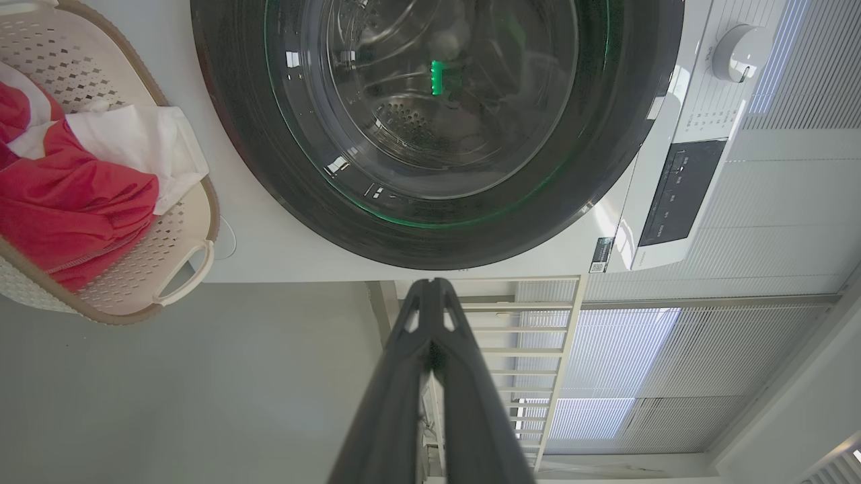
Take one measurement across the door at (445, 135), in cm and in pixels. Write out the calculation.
Physical size ≈ 44.3 cm
Endpoints: (228, 135), (646, 135)
Apparent size = 646 − 228 = 418 px
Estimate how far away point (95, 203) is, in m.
0.317
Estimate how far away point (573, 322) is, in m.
1.621
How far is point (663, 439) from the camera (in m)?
2.190
